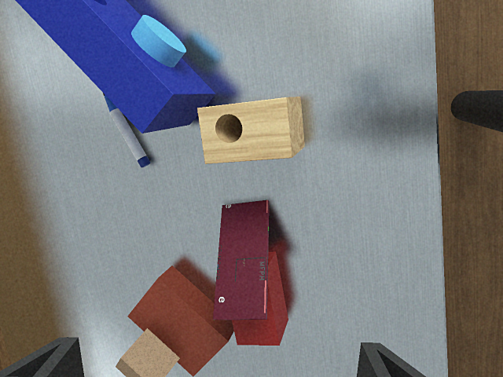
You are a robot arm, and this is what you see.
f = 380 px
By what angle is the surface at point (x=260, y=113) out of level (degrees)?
0 degrees
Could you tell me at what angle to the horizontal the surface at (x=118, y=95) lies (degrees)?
0 degrees
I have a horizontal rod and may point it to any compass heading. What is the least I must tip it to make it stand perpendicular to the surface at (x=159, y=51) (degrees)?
52 degrees
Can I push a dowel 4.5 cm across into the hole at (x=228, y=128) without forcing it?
no
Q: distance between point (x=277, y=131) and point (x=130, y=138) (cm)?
20.0 cm
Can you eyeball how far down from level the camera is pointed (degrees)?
68 degrees
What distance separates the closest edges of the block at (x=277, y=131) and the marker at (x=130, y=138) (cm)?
10.1 cm
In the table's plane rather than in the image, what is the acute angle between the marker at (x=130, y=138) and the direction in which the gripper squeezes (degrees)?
59 degrees
